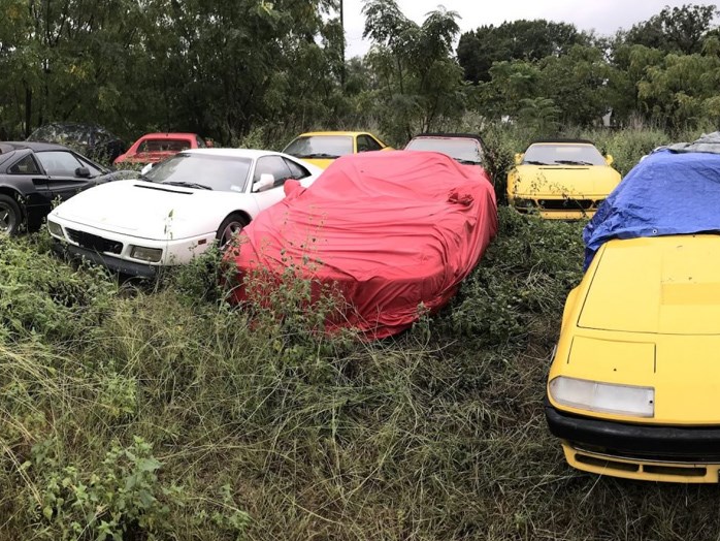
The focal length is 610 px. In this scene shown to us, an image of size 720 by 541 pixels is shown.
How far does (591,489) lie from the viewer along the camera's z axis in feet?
9.70

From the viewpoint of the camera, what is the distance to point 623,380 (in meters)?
2.67

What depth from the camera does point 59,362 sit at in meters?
3.48

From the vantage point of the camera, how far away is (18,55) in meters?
13.9

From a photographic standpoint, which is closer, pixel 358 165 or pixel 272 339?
pixel 272 339

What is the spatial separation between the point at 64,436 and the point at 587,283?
282 centimetres

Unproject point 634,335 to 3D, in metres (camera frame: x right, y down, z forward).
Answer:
(1.30, 0.30, 2.88)

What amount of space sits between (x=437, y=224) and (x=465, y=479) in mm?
2370

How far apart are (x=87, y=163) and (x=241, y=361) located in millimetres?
6074

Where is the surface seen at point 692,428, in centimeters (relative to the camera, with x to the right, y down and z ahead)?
(136, 64, 250)

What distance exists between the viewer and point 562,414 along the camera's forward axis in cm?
277

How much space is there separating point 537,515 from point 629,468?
53cm

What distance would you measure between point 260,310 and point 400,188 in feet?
7.70

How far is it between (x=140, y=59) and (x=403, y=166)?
12106mm

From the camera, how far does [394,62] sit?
52.7ft

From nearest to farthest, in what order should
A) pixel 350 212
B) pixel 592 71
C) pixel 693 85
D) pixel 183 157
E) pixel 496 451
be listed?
1. pixel 496 451
2. pixel 350 212
3. pixel 183 157
4. pixel 693 85
5. pixel 592 71

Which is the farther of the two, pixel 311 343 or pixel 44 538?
pixel 311 343

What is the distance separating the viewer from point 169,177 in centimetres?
687

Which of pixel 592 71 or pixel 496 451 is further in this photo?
pixel 592 71

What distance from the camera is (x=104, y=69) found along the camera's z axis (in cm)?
1552

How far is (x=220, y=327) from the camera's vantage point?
12.9 ft

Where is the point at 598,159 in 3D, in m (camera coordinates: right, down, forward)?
(3.58, -1.66, 9.12)

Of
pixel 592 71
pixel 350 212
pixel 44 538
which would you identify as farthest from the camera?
pixel 592 71
